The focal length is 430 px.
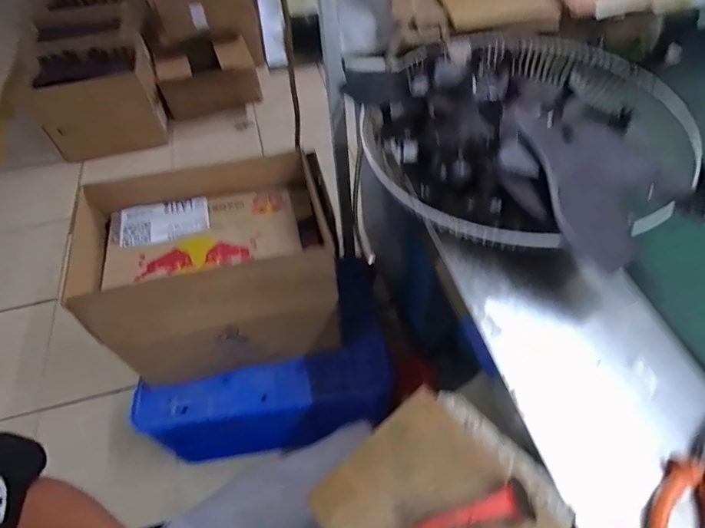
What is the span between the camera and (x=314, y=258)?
74.8cm

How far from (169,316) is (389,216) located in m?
0.592

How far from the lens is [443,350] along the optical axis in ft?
3.498

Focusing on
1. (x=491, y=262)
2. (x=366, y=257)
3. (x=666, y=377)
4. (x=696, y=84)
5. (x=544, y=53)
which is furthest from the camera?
(x=366, y=257)

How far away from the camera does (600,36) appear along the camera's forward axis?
78.9cm

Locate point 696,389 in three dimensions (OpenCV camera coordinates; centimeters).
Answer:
(34.6, 12.6, 43.4)

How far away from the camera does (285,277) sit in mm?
768

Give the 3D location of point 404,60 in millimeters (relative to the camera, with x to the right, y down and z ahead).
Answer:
(84, -329, 696)

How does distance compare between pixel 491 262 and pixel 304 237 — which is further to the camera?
pixel 304 237

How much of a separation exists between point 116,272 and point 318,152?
2.248 feet

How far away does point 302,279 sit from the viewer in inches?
30.48

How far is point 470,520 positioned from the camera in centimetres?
33.4

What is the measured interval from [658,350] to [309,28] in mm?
861

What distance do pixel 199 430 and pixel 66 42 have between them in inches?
77.96

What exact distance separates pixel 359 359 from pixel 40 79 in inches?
63.45

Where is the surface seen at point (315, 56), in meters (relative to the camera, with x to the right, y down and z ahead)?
(-0.086, -0.480, 0.999)

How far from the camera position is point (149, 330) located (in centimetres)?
78.6

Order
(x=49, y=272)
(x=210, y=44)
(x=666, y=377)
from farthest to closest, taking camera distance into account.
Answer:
(x=210, y=44)
(x=49, y=272)
(x=666, y=377)

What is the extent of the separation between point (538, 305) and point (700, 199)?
0.666 feet

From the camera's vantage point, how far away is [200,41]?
1980mm

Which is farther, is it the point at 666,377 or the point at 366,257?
the point at 366,257

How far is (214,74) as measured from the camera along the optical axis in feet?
6.265

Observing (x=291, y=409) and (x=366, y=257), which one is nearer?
(x=291, y=409)
